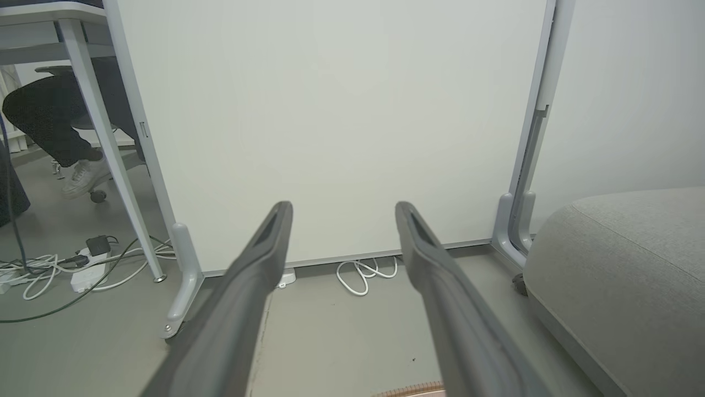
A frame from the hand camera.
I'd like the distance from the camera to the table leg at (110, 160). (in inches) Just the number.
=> 28.3
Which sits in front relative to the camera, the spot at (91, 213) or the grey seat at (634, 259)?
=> grey seat at (634, 259)
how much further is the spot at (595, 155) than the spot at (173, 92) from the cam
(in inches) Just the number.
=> 9.0
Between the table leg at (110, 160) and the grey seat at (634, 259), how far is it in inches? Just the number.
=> 46.3
